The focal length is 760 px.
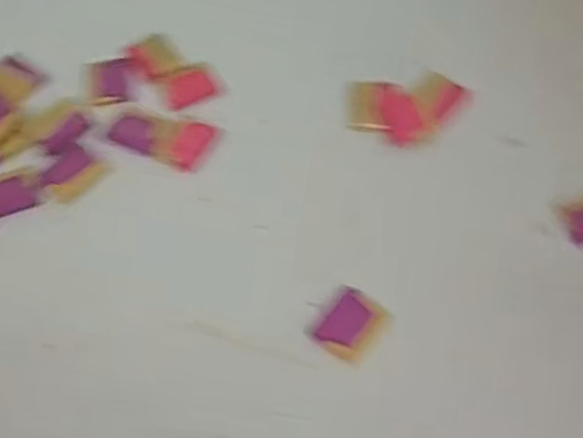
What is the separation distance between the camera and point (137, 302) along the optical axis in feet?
1.59

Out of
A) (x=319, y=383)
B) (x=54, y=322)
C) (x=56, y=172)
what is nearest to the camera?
(x=319, y=383)

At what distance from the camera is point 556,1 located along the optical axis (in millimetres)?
573

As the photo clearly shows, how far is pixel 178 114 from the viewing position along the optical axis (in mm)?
538

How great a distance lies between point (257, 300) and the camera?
0.50 m

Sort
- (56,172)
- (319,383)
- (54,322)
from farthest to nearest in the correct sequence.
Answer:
(56,172) > (54,322) > (319,383)

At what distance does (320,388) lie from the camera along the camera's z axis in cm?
42.3

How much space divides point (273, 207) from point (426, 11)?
0.21 m

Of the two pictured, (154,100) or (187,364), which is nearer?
(187,364)

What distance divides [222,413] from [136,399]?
2.11 inches

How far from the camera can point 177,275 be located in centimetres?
49.8

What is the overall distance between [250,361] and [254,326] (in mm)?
23

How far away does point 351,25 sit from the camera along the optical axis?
1.938ft

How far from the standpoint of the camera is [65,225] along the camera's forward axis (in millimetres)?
500

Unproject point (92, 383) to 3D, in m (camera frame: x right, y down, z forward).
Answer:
(-0.121, 0.100, 0.462)

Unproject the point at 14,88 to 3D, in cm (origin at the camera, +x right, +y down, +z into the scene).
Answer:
(-20.4, -9.6, 55.8)

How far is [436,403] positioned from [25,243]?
277 millimetres

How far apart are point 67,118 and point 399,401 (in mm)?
302

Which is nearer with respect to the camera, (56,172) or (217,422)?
(217,422)

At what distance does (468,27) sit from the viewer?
22.87 inches

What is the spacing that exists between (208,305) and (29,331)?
0.11m

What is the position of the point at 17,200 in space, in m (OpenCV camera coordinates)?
(-0.184, -0.013, 0.509)
